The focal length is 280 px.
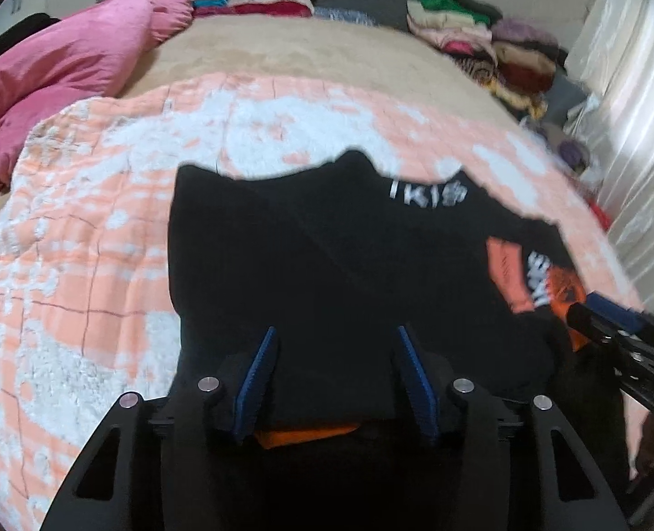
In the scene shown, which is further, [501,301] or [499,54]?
[499,54]

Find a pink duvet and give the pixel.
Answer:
(61, 77)

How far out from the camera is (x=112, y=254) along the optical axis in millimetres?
153

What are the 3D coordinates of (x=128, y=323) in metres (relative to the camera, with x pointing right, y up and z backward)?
(-0.121, -0.035, -0.137)

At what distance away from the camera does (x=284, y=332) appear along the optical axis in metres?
0.132

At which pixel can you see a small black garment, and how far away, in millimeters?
(334, 255), 172 millimeters

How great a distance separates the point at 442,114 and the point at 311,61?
0.292m

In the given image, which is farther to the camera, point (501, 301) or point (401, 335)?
point (501, 301)

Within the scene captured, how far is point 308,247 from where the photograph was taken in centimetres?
16.6

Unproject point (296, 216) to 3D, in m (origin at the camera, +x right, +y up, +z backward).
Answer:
(-0.020, 0.032, -0.184)

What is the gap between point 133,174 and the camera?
0.205 m

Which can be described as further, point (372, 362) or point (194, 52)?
point (194, 52)

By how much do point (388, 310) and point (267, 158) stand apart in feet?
0.582

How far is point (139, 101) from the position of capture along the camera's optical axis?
0.261m

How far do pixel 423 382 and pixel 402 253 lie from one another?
12.3 centimetres

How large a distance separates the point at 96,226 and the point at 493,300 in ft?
1.008

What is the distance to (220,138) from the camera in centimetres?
25.2

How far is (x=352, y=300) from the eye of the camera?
153 millimetres

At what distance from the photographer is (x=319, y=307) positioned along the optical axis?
144 mm
